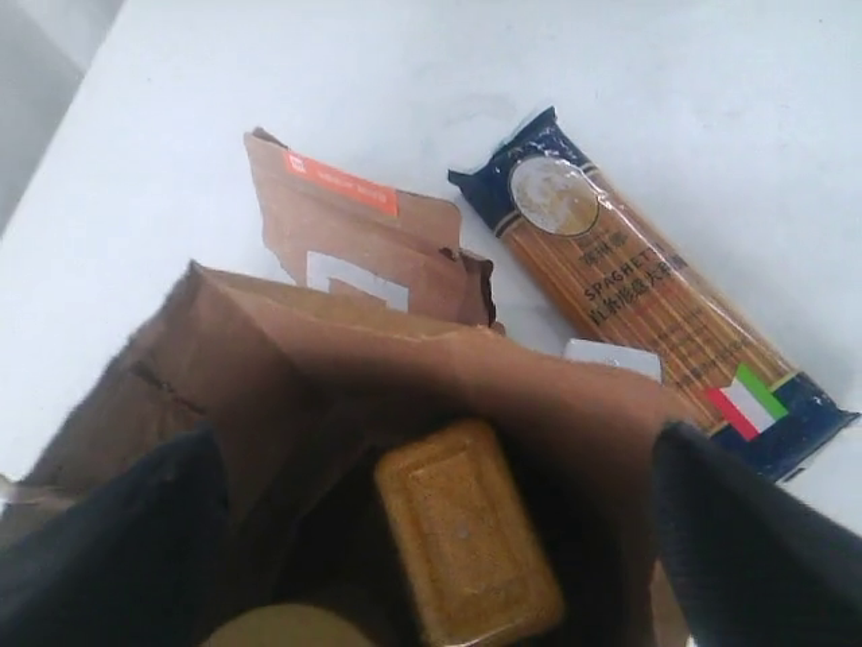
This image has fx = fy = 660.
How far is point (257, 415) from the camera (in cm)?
29.3
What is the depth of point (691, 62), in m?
0.529
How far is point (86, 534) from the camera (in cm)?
8.0
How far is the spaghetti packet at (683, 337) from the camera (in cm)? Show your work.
Physical size ≈ 27.8 cm
Edges: (497, 150), (806, 461)
Size in pixels = sqrt((806 - 497)^2 + (461 - 150)^2) = 438 px
Distance = focal length * physical size / size in pixels = 660 * 27.8 / 438 = 41.9 cm
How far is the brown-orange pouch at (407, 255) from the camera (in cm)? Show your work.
Physical size ≈ 13.4 cm
Edges: (258, 199), (489, 287)
Size in pixels = sqrt((489 - 258)^2 + (287 - 199)^2) = 247 px
Distance = focal length * physical size / size in pixels = 660 * 13.4 / 247 = 35.8 cm
